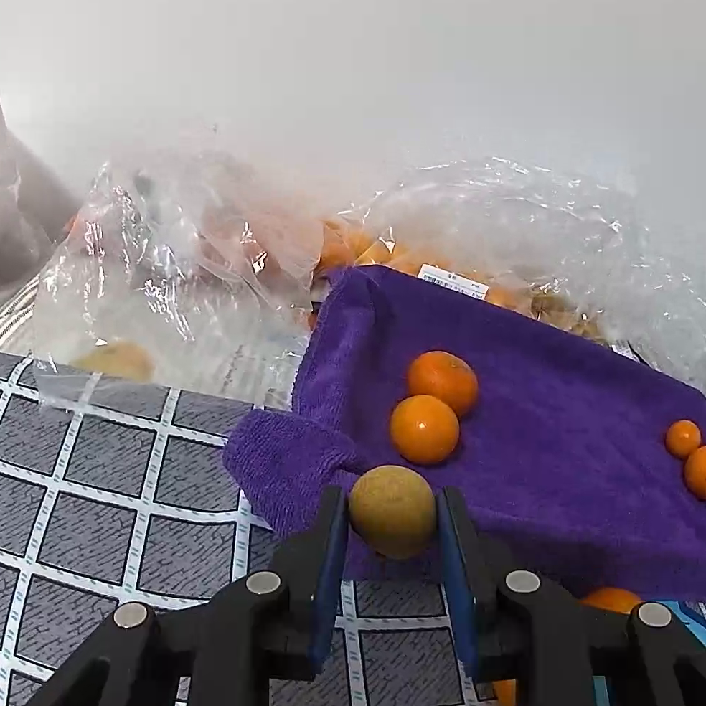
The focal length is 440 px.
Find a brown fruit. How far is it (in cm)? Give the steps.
Location: (391, 498)
Endpoints: (386, 466), (398, 559)
Span in the image = √((398 − 386)² + (559 − 466)²) = 94 px
True span ≈ 2.5 cm
Distance = focal length × true span / span in the image = 440 × 2.5 / 94 = 11.7 cm
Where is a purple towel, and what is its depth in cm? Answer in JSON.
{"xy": [562, 466], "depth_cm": 25.1}
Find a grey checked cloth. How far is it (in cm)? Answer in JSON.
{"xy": [44, 524], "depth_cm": 12.6}
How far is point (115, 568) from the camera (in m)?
0.13
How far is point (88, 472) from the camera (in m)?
0.15
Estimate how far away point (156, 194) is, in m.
0.24
